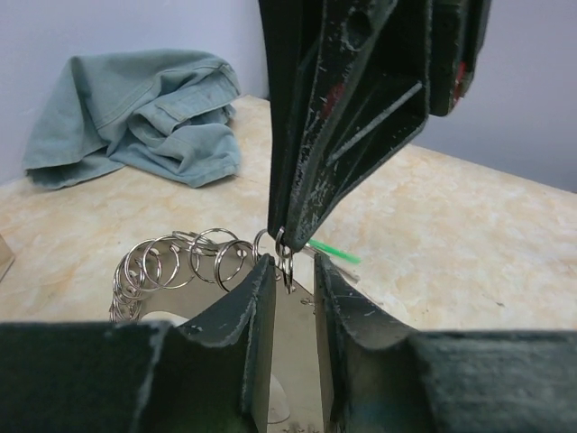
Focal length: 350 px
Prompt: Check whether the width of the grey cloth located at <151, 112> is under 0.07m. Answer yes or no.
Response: No.

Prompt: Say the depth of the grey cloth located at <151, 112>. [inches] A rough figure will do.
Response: 21in.

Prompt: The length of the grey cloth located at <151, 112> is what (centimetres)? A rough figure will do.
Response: 28cm.

